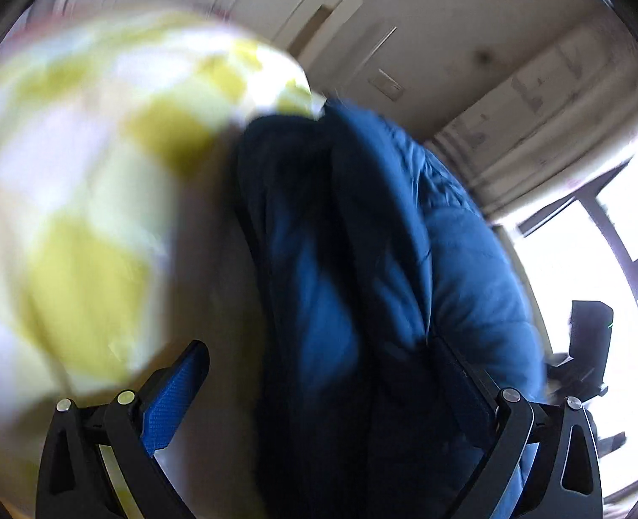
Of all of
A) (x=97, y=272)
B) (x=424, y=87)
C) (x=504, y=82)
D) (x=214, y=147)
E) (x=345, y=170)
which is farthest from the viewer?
(x=424, y=87)

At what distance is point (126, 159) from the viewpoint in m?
0.104

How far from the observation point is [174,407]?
72 mm

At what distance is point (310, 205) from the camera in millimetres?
119

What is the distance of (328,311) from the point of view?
101 millimetres

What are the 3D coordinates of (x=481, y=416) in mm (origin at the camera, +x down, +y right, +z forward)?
(49, 52, 61)

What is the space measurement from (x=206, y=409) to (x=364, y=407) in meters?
0.070

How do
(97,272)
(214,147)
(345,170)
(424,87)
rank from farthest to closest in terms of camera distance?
(424,87)
(214,147)
(345,170)
(97,272)

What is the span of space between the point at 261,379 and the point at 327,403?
5.0 cm

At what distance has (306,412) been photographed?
84mm

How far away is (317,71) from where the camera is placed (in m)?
0.916

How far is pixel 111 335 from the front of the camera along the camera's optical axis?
0.076m

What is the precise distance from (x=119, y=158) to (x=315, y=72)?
3.667ft

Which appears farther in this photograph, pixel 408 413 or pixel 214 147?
pixel 214 147

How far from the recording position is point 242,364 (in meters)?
0.119

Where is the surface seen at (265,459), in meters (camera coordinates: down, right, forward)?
(0.098, -0.027, 0.100)

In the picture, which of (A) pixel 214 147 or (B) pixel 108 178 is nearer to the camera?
(B) pixel 108 178

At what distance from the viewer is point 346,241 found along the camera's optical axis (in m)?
0.116

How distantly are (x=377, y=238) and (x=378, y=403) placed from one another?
2.66 inches

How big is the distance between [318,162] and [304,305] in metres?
0.073

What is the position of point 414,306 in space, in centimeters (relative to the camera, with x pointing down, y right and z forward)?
(1.9, 3.8, 10.0)

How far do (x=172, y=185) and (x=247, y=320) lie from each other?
8.5 cm

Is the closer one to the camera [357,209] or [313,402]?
[313,402]
